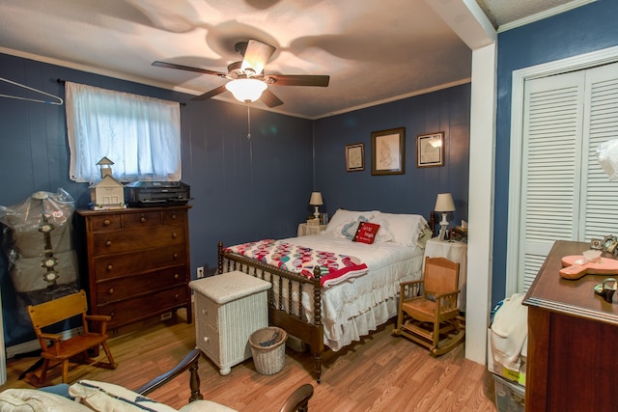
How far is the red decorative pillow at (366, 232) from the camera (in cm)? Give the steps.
Edges: (370, 222), (362, 243)
Actual size ≈ 25.9 cm
Size in pixels = √((370 - 362)² + (243 - 222)²) = 22 px
Focal length ≈ 300 px
Distance = focal length · actual size / size in pixels = 300 · 25.9 / 22 = 353.2 cm
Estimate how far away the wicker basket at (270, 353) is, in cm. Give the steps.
Edges: (268, 326), (268, 375)
Actual size ≈ 35.4 cm
Size in pixels = 375 - 326 = 49 px
Distance = focal length · actual size / size in pixels = 300 · 35.4 / 49 = 216.7 cm
